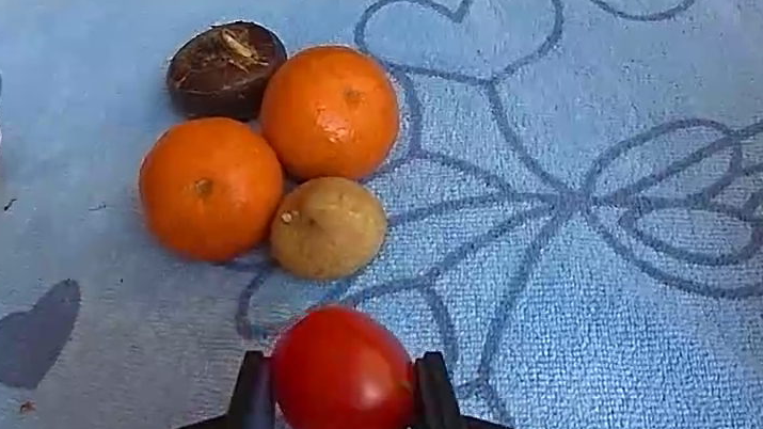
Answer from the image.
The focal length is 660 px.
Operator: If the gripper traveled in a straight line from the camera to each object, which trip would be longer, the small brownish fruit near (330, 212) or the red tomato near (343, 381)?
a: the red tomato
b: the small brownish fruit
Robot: b
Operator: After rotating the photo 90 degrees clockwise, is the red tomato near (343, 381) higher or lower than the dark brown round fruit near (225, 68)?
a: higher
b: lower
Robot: b
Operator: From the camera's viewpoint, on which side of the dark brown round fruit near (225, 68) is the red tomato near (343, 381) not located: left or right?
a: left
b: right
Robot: a
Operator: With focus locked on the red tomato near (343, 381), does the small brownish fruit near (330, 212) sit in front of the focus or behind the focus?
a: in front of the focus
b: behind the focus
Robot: b
